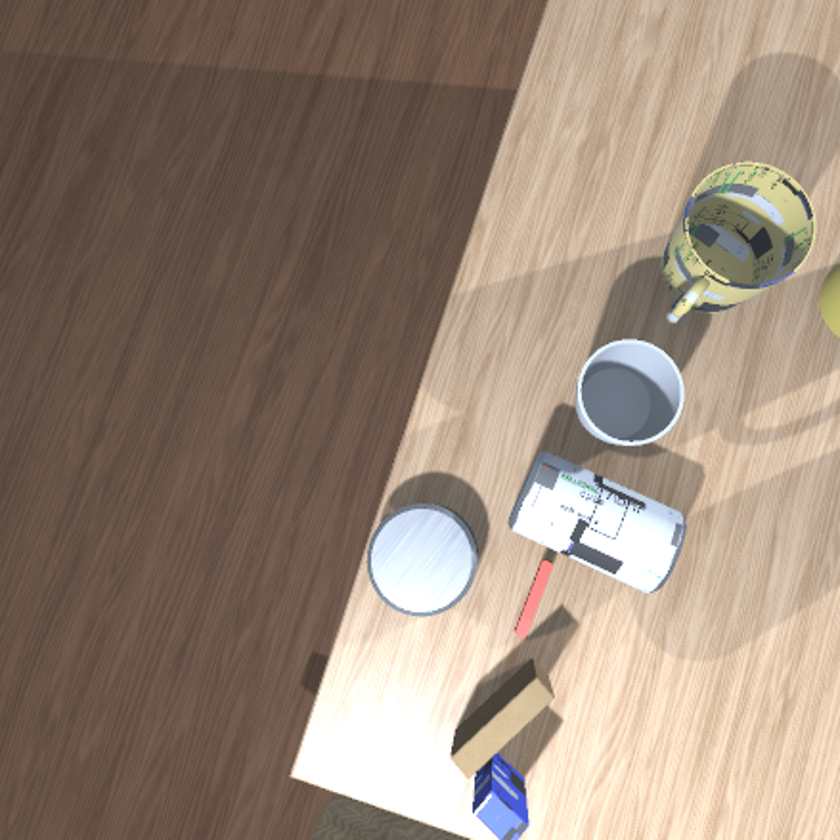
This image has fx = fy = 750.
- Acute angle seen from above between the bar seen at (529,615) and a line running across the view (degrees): 67 deg
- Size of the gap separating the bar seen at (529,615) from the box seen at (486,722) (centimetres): 2 centimeters
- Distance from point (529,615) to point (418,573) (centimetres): 9 centimeters
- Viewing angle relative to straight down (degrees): 8 deg
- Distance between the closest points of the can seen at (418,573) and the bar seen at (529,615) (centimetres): 5 centimeters
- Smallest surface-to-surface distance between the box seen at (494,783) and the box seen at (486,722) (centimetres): 1 centimeter
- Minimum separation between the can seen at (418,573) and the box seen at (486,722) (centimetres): 7 centimeters
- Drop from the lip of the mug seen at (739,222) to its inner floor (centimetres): 11 centimeters
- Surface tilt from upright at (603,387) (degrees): 90 deg
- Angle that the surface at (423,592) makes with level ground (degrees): 0 deg
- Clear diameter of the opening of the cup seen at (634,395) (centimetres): 7 centimeters
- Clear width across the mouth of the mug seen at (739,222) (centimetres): 9 centimeters
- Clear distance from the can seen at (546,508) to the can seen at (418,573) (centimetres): 3 centimeters
